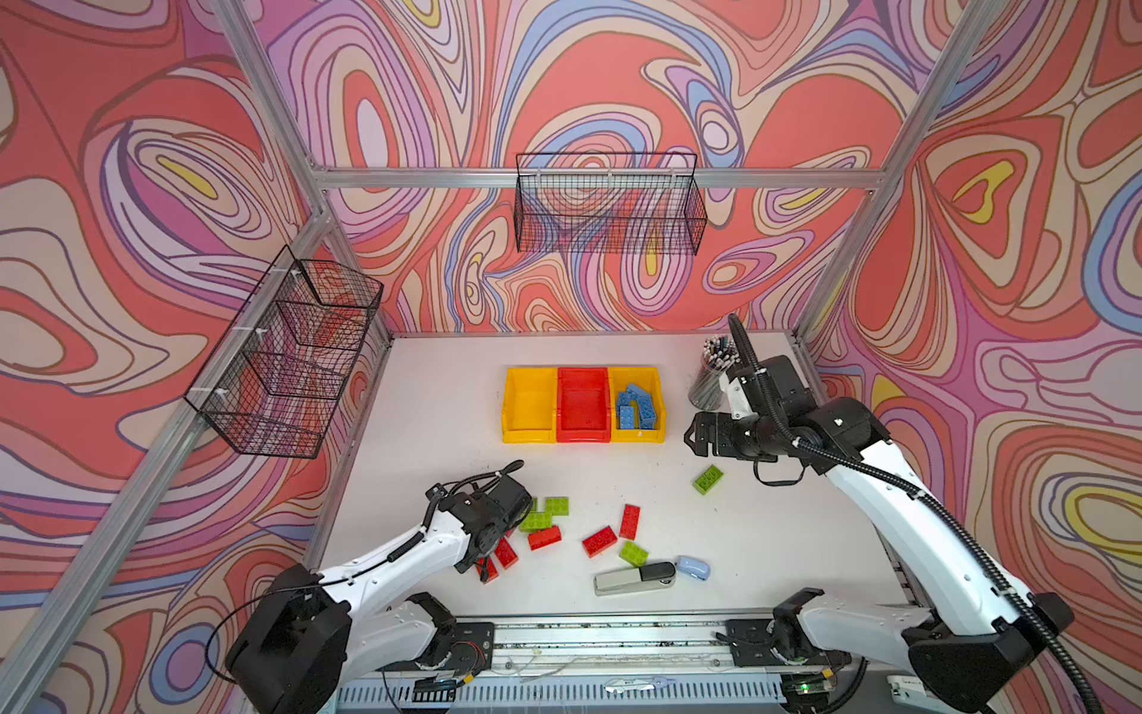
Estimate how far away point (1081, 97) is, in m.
0.58
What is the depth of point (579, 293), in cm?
119.2
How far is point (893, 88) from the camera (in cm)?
82.9
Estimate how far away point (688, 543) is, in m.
0.86
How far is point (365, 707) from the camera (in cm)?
69.6
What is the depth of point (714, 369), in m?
0.97
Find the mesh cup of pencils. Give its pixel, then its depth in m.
(719, 355), 0.953 m
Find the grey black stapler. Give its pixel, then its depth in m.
(650, 575), 0.784 m
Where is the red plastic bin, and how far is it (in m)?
(584, 399), 1.080 m
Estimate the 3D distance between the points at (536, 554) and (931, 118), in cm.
112.9
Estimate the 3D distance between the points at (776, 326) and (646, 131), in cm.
70.6
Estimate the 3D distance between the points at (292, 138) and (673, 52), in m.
0.74
